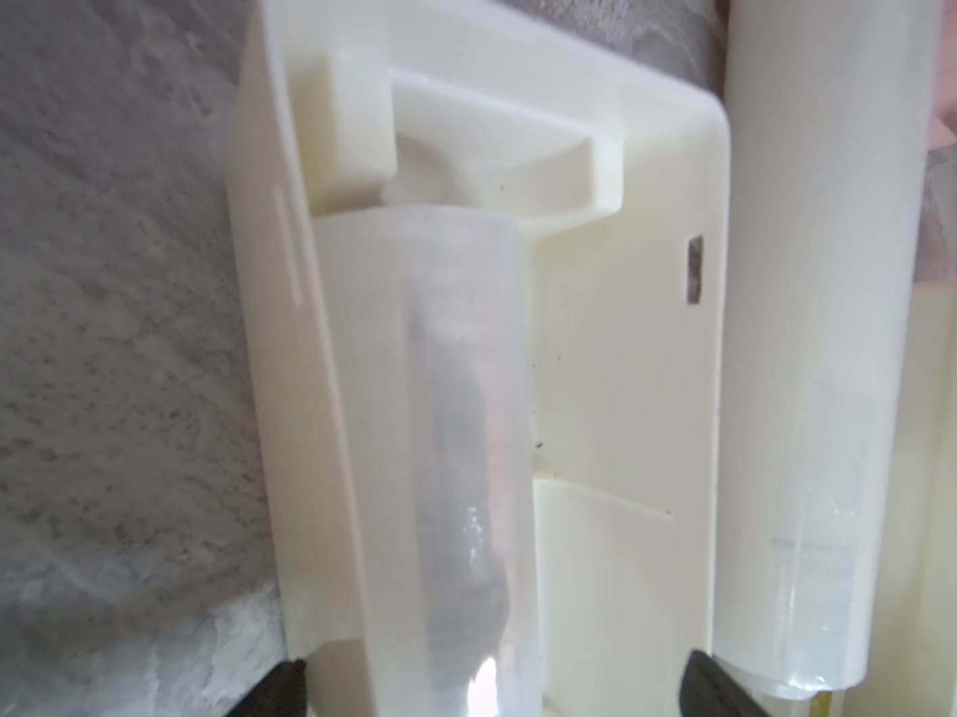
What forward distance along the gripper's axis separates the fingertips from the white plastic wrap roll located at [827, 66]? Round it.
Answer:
12 centimeters.
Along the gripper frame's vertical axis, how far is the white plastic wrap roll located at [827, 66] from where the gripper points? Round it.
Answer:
Up: 12 centimeters.
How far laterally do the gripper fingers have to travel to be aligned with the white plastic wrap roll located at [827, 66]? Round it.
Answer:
Right: 11 centimeters.
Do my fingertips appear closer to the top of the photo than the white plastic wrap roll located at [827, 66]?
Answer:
No.
